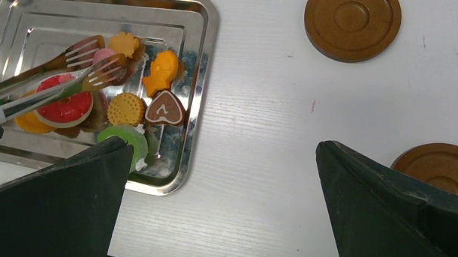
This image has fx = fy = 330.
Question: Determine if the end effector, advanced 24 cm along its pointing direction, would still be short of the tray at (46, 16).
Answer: Yes

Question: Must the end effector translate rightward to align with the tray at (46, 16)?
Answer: No

